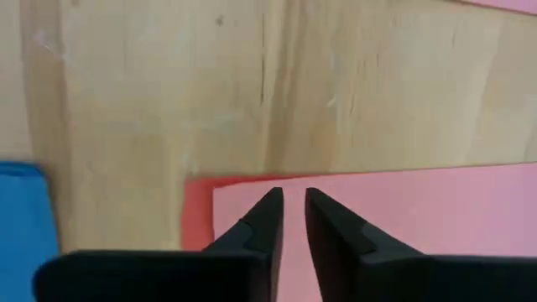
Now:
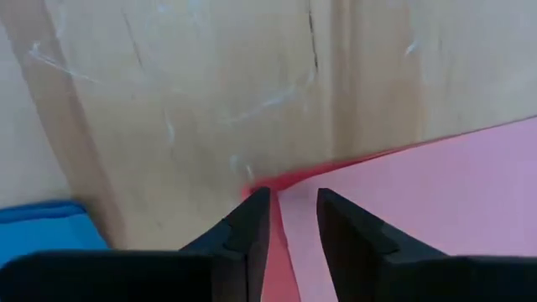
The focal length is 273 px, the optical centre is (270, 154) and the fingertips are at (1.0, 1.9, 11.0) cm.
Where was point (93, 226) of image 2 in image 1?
[46, 189]
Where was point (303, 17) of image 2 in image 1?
[257, 65]
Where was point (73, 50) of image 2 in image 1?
[73, 44]
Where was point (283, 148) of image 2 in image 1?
[225, 156]
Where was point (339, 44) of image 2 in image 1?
[280, 90]
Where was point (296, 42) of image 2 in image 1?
[249, 82]
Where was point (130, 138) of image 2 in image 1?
[101, 124]
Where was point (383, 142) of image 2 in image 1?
[304, 166]
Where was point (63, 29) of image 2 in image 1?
[69, 27]
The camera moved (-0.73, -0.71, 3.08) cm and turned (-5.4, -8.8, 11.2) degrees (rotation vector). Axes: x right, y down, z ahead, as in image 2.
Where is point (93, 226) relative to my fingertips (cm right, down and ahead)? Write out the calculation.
Match in image 1: (46, 189)
Lens distortion: small
Corrected for the turn = (46, 189) rotated by (5.4, 8.8, -11.2) degrees = (118, 195)
Parallax in y = 195 − 226 = -31 px
Pixels from centre = 195 − 154 = 41 px
Depth = (focal length × move down − pixels from centre × move ahead) ÷ parallax = (273 × (-0.71) − 41 × 3.08) ÷ (-31) = (-193.83 − 126.28) ÷ (-31) = -320.11 ÷ (-31) = 10.3 cm
Right of the camera = (x − centre x) × depth ÷ focal length = (93 − 270) × 10.3 ÷ 273 = -6.7 cm
Down from the camera = (y − centre y) × depth ÷ focal length = (226 − 154) × 10.3 ÷ 273 = 2.7 cm
Offset = (right, down, depth) − fingertips = (-6.7, 2.7, 10.3) − (1.0, 1.9, 11.0) = (-7.7, 0.8, -0.7) cm
Between the fingers? no
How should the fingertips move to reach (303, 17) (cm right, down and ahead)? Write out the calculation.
Match in image 1: (257, 65)
Lens distortion: small
Corrected for the turn = (257, 65) rotated by (5.4, 8.8, -11.2) degrees = (279, 36)
Parallax in x = 279 − 303 = -24 px
Pixels from centre = 279 − 270 = 9 px
Depth = (focal length × move right − pixels from centre × move ahead) ÷ parallax = (273 × (-0.73) − 9 × 3.08) ÷ (-24) = (-199.29 − 27.72) ÷ (-24) = -227.01 ÷ (-24) = 9.5 cm
Right of the camera = (x − centre x) × depth ÷ focal length = (303 − 270) × 9.5 ÷ 273 = 1.1 cm
Down from the camera = (y − centre y) × depth ÷ focal length = (17 − 154) × 9.5 ÷ 273 = -4.8 cm
Offset = (right, down, depth) − fingertips = (1.1, -4.8, 9.5) − (1.0, 1.9, 11.0) = (0.1, -6.7, -1.5) cm
Between the fingers? no
